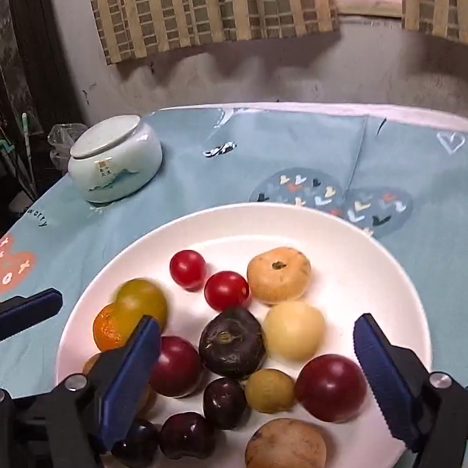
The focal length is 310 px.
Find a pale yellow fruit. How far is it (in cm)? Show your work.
Location: (294, 324)
Edges: (263, 331), (325, 331)
Span in the image = 325 − 263 = 62 px
Physical span ≈ 3.7 cm
Distance = focal length × physical span ÷ span in the image = 310 × 3.7 ÷ 62 = 18.5 cm
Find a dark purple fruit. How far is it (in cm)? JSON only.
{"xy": [186, 435], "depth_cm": 14.0}
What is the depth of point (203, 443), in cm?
14.0
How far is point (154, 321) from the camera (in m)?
0.111
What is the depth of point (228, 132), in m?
0.451
